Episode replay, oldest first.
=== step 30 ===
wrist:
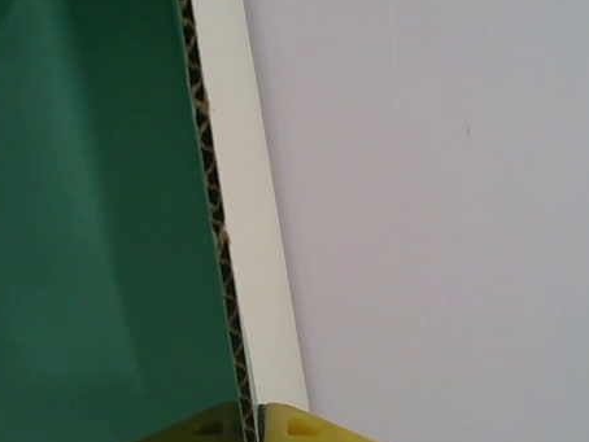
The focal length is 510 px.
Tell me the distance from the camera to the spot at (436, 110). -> 435 mm
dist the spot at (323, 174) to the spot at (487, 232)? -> 154 mm
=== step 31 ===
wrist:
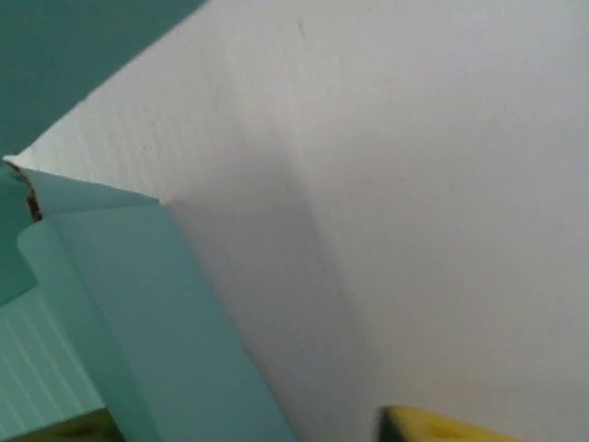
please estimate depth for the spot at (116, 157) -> 107 mm
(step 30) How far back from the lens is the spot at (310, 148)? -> 477 mm
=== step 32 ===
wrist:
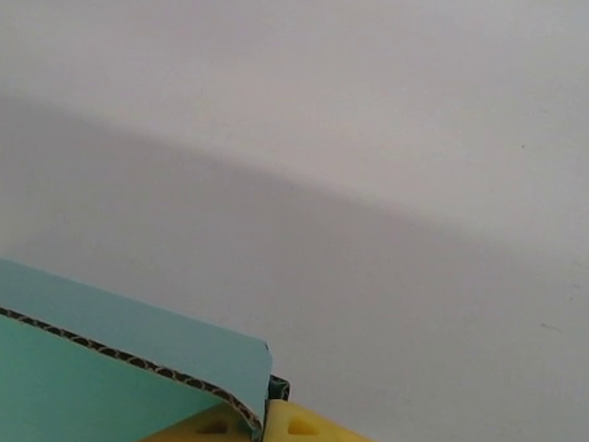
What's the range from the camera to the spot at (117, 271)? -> 217 mm
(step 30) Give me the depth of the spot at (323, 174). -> 482 mm
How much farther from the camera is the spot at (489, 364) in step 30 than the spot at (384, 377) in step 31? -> 394 mm
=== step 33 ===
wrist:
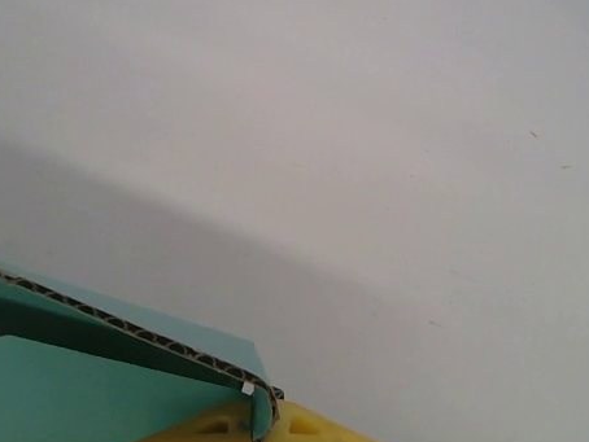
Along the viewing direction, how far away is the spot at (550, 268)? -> 288 mm
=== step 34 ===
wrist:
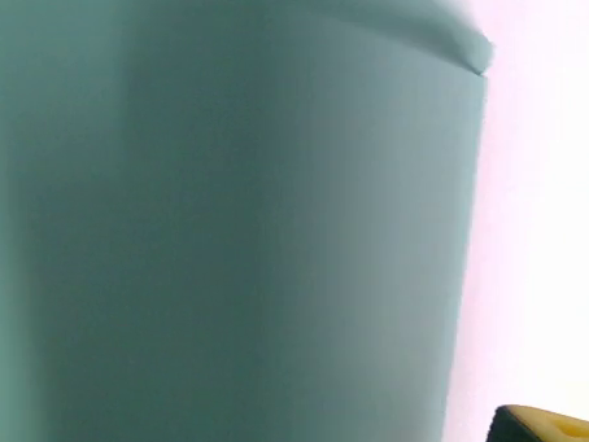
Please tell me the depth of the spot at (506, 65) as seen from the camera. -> 188 mm
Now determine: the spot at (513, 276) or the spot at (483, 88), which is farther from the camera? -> The spot at (513, 276)
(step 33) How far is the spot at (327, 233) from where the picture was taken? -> 256 mm
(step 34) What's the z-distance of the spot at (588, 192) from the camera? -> 245 mm
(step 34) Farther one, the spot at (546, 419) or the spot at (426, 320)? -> The spot at (426, 320)
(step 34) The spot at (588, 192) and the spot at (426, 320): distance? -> 115 mm
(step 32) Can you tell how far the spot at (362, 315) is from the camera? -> 216 mm
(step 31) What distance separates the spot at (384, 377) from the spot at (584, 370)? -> 40 mm
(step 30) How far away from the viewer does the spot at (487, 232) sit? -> 458 mm
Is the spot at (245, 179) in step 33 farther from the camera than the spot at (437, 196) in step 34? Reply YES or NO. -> YES
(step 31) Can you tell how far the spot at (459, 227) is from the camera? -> 106 mm
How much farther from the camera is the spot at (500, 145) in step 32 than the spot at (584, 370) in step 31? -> 146 mm
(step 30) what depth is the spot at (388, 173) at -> 464 mm
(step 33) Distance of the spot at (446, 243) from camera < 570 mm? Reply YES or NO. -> YES
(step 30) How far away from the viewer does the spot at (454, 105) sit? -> 430 mm
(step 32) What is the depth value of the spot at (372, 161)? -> 245 mm
